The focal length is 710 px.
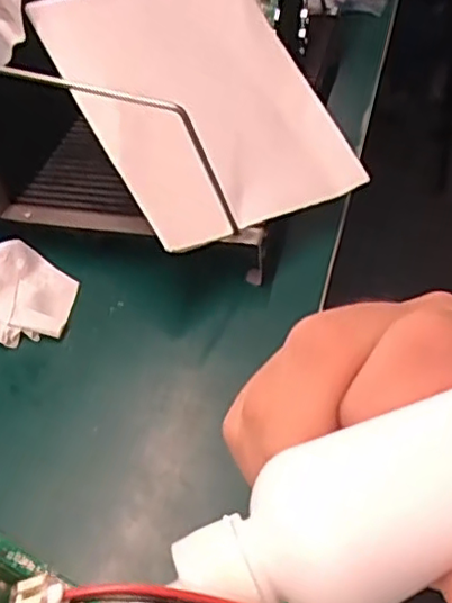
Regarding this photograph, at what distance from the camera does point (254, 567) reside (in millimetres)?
122

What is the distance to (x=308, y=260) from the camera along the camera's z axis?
1.839 ft

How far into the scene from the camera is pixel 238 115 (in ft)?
1.909

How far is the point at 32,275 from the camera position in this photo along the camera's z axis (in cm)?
55.2

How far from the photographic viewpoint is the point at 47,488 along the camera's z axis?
42.9 cm

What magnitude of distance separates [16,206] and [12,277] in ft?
0.235

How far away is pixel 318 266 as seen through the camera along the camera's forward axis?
559mm

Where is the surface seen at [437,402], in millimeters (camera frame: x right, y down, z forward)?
(39, 18, 129)

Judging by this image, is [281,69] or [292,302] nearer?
[292,302]

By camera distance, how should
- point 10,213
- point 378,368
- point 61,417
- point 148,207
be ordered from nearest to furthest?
point 378,368
point 61,417
point 148,207
point 10,213

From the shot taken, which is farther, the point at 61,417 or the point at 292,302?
the point at 292,302

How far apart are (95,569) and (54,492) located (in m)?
0.061

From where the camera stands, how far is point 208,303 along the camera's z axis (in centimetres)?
54.8

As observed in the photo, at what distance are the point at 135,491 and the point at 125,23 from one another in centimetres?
36.6

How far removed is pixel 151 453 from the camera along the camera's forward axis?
44.9 centimetres

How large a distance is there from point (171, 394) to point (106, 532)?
11.3cm

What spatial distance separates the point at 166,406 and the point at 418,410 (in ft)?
1.189

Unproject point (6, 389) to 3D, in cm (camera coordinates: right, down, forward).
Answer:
(-15.2, 6.1, 48.1)

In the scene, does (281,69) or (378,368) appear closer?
(378,368)

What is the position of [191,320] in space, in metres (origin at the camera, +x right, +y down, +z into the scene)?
(-0.026, 0.015, 0.541)

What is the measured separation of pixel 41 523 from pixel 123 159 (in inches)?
10.38

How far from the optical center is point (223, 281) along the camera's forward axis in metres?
0.557

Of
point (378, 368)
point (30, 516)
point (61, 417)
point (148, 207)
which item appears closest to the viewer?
point (378, 368)
